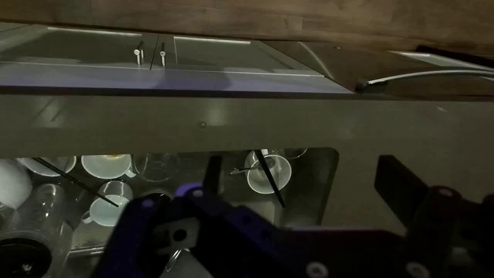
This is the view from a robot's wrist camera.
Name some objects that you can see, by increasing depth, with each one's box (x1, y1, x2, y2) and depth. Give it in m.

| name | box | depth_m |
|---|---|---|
| black round lid | [0, 238, 52, 277] | 0.481 |
| clear plastic container | [0, 183, 67, 277] | 0.483 |
| white mug | [0, 159, 32, 209] | 0.537 |
| white mug | [18, 156, 76, 177] | 0.581 |
| white mug | [81, 154, 136, 179] | 0.610 |
| kitchen cabinet | [0, 25, 157, 70] | 0.633 |
| white mug | [81, 180, 133, 227] | 0.643 |
| clear glass cup | [132, 153, 179, 182] | 0.651 |
| kitchen sink | [32, 148, 338, 278] | 0.675 |
| clear glass cup | [276, 148, 308, 159] | 0.689 |
| metal spoon | [230, 157, 276, 175] | 0.695 |
| white mug | [245, 149, 292, 194] | 0.704 |
| kitchen cabinet | [152, 35, 322, 76] | 0.711 |

